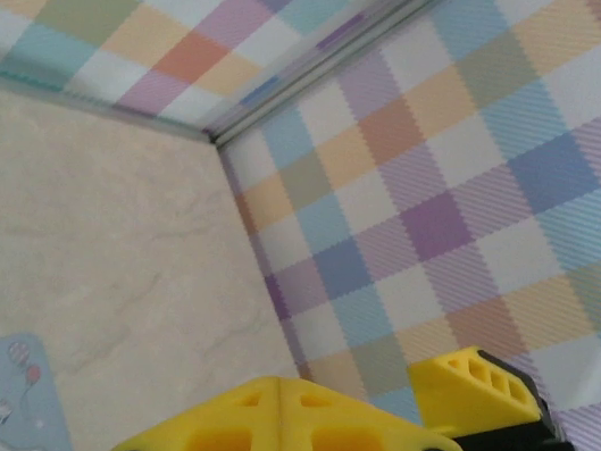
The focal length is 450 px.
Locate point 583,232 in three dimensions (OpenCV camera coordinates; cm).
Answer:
(38.8, 1.0, 62.8)

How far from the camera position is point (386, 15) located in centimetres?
73.1

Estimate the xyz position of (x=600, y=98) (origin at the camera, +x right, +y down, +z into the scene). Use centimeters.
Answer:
(40.5, -17.2, 62.3)

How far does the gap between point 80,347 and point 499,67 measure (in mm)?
680

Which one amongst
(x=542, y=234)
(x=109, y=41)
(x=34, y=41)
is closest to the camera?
(x=34, y=41)

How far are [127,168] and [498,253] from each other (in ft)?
1.826

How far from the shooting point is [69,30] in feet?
1.700

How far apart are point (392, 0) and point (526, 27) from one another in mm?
203

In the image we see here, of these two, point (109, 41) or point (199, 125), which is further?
point (199, 125)

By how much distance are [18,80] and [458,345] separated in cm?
72.3

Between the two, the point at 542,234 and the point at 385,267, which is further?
the point at 385,267

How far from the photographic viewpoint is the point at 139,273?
22.03 inches

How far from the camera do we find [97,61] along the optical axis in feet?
1.913

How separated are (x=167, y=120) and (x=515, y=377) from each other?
27.88 inches

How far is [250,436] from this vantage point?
68mm

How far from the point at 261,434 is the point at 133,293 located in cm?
51.2

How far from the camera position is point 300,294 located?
2.719 ft

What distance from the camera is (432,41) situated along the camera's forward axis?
72.8 centimetres

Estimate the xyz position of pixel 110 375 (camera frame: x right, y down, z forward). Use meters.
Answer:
(-0.203, 0.161, 0.463)

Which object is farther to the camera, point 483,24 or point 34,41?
point 483,24

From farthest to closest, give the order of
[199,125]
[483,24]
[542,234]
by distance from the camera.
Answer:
[199,125] > [483,24] > [542,234]

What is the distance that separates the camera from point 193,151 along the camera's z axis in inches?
30.91

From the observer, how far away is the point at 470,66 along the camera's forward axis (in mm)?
701
